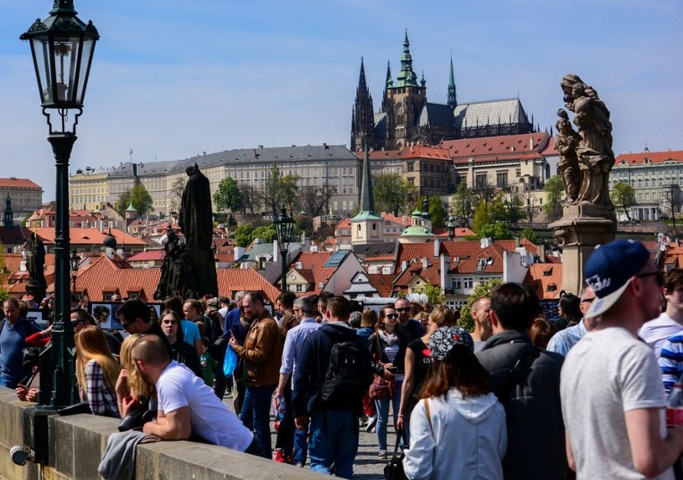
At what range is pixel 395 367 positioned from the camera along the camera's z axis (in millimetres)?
10672

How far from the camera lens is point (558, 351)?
22.7 ft

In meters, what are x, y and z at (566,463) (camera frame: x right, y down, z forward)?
(0.94, 0.93, 5.11)

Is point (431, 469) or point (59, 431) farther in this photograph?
point (59, 431)

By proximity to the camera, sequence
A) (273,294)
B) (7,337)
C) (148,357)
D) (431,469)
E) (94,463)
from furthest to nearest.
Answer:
(273,294) → (7,337) → (94,463) → (148,357) → (431,469)

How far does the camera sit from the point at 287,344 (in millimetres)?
8945

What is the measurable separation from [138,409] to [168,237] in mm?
11300

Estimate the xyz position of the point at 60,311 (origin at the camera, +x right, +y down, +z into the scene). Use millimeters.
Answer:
(-1917, 486, 8414)

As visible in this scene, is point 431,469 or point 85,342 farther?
point 85,342

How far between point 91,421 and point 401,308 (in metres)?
4.01

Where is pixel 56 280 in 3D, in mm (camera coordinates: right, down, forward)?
(-1944, 274, 8406)

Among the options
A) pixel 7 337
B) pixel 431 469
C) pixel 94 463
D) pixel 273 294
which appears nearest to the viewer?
pixel 431 469

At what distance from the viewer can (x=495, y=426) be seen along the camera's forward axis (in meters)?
4.86

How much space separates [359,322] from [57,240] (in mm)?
4264

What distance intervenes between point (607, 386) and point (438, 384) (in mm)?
1428

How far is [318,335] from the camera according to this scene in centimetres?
812

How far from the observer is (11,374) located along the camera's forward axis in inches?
427

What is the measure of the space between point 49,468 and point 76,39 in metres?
2.92

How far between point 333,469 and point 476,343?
2905mm

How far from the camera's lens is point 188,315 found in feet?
38.4

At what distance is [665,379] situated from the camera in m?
4.36

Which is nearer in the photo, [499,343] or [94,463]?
[499,343]

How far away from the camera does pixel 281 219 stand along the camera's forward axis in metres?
21.7
